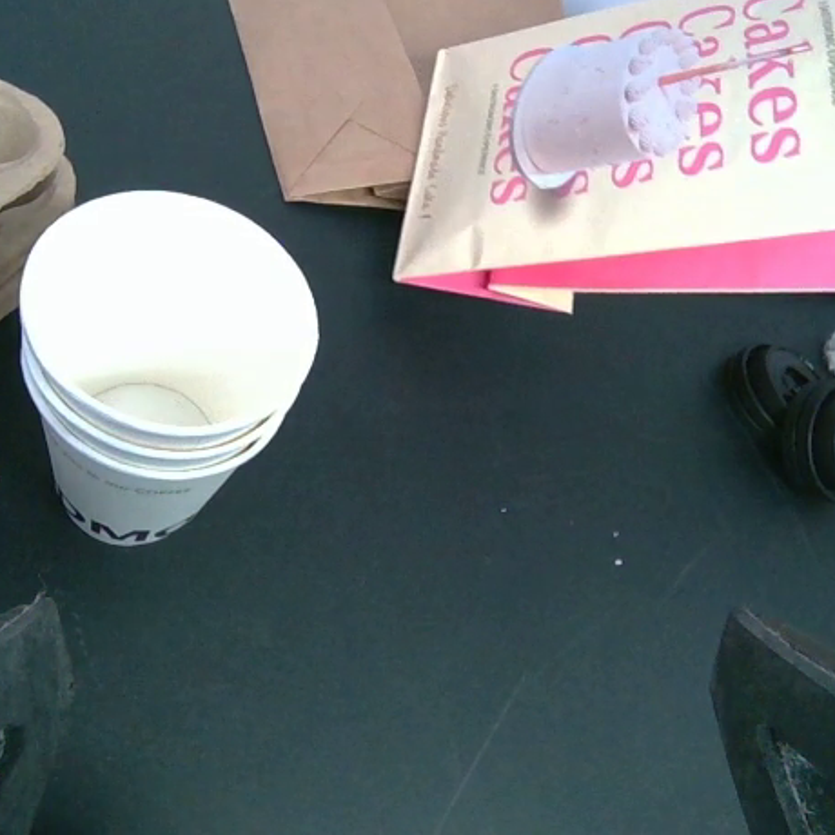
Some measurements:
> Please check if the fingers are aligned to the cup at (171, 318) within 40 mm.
no
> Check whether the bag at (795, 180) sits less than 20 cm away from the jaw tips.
no
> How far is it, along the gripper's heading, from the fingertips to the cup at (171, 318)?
18.9 cm
